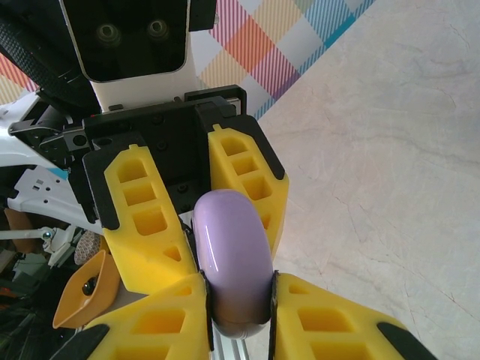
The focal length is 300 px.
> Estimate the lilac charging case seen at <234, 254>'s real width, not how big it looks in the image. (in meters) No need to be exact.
0.02m
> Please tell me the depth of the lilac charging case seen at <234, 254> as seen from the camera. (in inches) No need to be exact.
3in
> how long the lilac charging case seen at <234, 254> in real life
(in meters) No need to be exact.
0.04m
